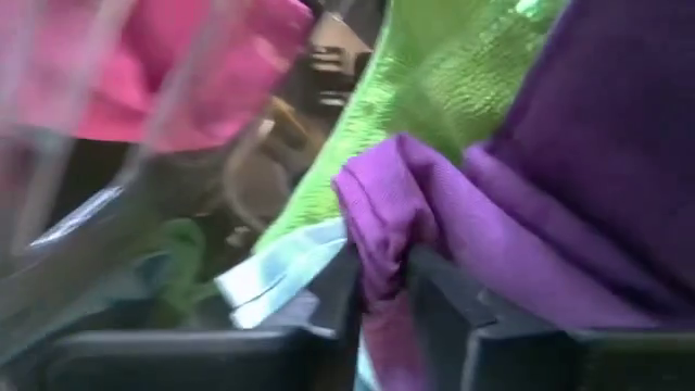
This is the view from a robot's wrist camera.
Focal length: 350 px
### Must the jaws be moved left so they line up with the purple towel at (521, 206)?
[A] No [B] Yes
A

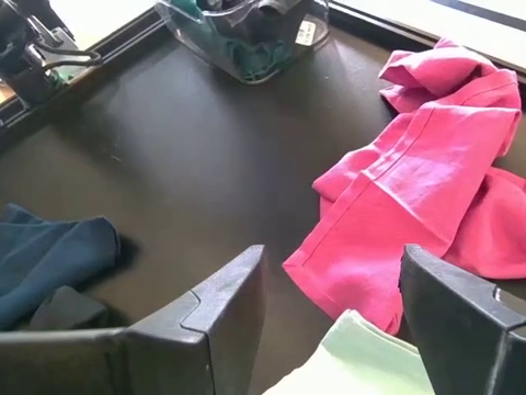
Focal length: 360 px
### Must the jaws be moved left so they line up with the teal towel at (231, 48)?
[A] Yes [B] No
A

